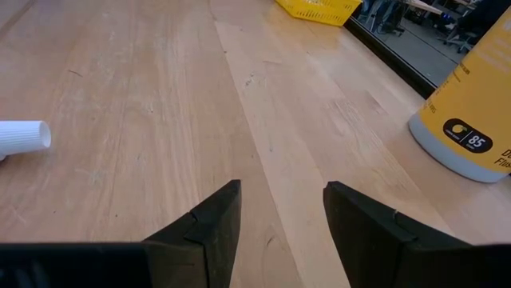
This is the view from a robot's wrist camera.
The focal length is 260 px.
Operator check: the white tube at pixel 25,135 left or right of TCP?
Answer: Left.
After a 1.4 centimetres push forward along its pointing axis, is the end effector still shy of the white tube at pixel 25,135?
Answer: Yes.
